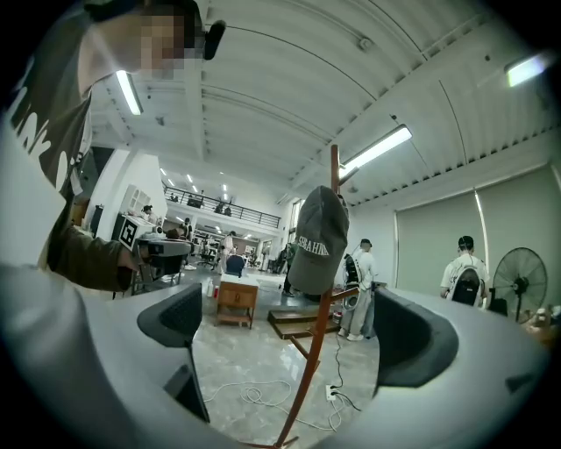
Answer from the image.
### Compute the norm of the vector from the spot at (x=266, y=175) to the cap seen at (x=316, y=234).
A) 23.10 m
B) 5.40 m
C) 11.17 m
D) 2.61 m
D)

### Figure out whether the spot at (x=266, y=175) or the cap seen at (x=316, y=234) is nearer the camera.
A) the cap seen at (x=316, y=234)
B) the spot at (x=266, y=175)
A)

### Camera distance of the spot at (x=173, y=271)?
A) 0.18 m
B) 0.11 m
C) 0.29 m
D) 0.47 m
C)

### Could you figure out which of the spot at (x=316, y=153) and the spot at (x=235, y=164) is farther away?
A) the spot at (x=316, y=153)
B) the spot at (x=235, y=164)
B)

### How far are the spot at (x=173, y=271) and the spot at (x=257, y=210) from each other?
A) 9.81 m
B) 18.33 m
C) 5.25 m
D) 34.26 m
C)

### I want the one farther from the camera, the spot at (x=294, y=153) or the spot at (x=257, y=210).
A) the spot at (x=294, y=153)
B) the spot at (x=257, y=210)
B)

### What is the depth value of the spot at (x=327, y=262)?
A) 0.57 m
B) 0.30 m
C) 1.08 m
B)

